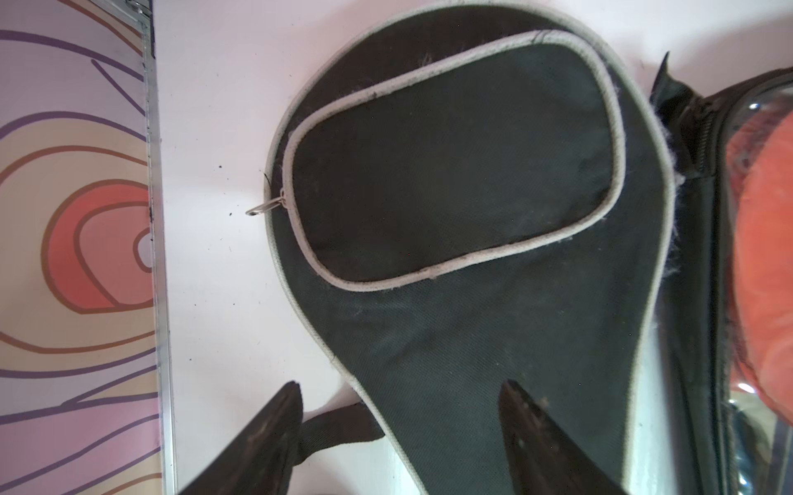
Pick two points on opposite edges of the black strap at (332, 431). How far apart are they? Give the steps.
True size ≈ 2.2 cm
Edges: (327, 412), (337, 445)
Size in the image = √((337 - 327)² + (445 - 412)²) = 34 px
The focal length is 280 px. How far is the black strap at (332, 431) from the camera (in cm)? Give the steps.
Distance = focal length · true size / size in the image = 280 · 2.2 / 34 = 18.1 cm
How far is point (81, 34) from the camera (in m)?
0.191
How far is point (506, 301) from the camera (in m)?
0.132
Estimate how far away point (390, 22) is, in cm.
13.3
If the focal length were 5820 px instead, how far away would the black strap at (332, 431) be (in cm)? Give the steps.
Distance = focal length · true size / size in the image = 5820 · 2.2 / 34 = 376.6 cm
